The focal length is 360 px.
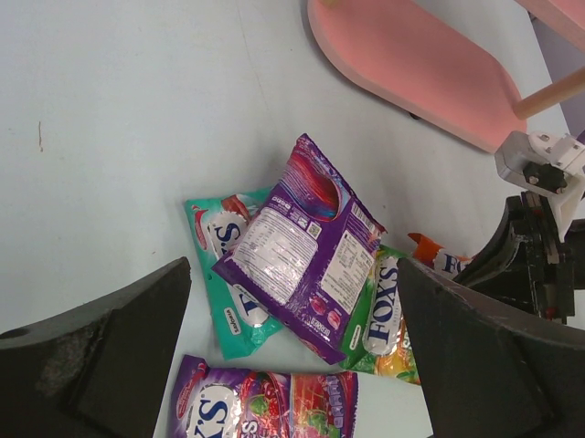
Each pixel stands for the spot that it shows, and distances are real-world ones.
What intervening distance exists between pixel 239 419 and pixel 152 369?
0.551 ft

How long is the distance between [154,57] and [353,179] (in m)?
0.234

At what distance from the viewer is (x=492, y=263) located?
0.310 metres

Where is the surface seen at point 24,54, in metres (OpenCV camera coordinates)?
(-0.213, -0.132, 0.277)

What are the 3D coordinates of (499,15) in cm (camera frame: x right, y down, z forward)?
(39.3, -39.8, 68.2)

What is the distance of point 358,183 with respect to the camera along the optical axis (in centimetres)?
40.4

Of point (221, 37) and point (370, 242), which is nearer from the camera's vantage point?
point (370, 242)

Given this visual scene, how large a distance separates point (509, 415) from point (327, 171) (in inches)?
10.59

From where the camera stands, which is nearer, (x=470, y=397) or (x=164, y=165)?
(x=470, y=397)

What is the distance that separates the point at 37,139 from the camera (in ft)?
0.874

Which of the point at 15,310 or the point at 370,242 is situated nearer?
the point at 15,310

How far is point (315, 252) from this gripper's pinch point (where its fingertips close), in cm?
14.5

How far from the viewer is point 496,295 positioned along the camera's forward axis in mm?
305

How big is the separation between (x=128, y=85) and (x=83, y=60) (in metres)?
0.038

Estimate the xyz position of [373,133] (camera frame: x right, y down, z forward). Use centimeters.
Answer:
(9.5, -10.8, 43.6)

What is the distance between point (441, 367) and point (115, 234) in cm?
25.1

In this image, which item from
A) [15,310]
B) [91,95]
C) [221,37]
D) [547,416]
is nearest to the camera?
[547,416]

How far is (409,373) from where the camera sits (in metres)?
0.334

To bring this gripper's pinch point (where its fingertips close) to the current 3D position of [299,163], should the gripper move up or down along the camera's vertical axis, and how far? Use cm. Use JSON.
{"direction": "up", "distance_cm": 6.9}

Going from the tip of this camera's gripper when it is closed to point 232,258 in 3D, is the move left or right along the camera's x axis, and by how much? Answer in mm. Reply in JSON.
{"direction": "left", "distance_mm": 44}

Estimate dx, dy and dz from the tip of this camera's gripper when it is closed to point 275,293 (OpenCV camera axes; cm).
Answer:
(-1.3, 3.6, 11.9)

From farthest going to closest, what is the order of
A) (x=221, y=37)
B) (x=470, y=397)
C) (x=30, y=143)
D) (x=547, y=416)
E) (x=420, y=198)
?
(x=420, y=198)
(x=221, y=37)
(x=30, y=143)
(x=470, y=397)
(x=547, y=416)

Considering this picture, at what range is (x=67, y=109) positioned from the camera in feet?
0.923

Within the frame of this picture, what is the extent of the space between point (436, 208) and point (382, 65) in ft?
0.626

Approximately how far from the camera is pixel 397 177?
1.428ft

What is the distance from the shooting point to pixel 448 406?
100 millimetres

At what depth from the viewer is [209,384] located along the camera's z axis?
0.825 feet
